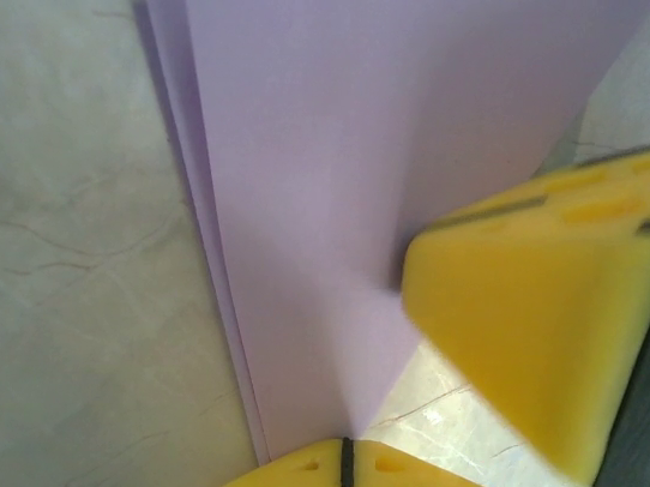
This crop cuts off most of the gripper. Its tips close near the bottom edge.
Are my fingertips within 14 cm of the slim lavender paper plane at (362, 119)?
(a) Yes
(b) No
(a) Yes
